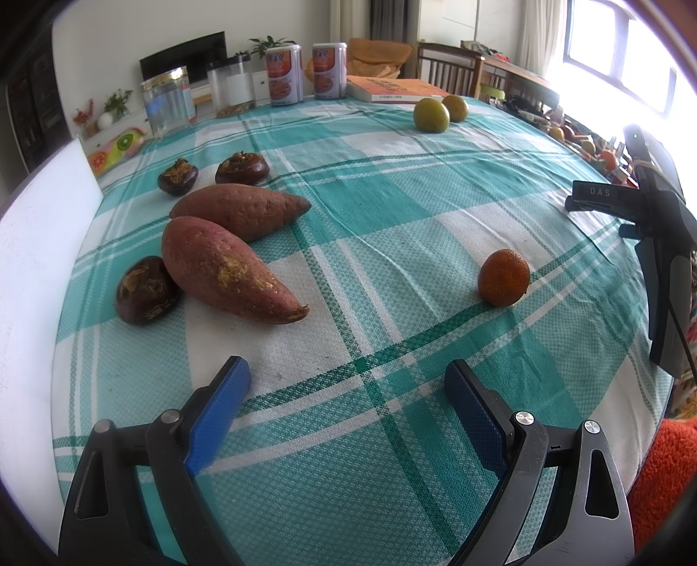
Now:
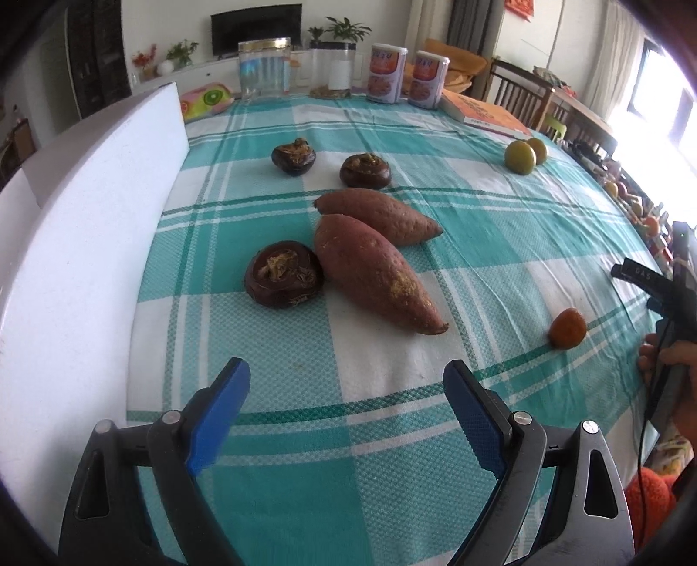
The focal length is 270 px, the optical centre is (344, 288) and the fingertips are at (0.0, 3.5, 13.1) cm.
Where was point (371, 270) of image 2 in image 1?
[195, 262]
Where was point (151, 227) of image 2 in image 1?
[66, 275]
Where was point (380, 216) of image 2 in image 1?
[221, 206]
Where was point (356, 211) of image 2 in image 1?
[198, 208]
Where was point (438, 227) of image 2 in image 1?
[301, 201]
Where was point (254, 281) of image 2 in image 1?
[117, 302]
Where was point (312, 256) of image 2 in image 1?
[161, 265]
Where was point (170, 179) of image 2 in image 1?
[83, 228]
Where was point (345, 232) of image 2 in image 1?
[174, 231]
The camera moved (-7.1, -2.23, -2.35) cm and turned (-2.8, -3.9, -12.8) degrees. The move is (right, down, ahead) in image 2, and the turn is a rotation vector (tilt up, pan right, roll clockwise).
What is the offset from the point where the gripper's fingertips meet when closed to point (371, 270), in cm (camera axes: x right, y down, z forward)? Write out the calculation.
Match in image 1: (195, 262)
Lens distortion: too large to triangulate
Depth by eye ≈ 14.1 cm
Right of the camera = (x − centre x) × depth / focal length = (371 − 344) × 14.1 / 270 = 1.4 cm
Down from the camera = (y − centre y) × depth / focal length = (270 − 288) × 14.1 / 270 = -0.9 cm
From the fingertips = (right, down, depth) − fingertips = (1.4, -0.9, 14.1) − (0.0, 3.5, 13.1) = (1.4, -4.4, 1.0) cm
Between the fingers? no
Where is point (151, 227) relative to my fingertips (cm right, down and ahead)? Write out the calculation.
Match in image 1: (66, 275)
Lens distortion: too large to triangulate
Depth by eye ≈ 18.1 cm
Right of the camera ≈ -16.3 cm
Down from the camera ≈ -5.1 cm
From the fingertips = (right, down, depth) − fingertips = (-16.3, -5.1, 18.1) − (0.0, 3.5, 13.1) = (-16.3, -8.6, 5.0) cm
Between the fingers? no
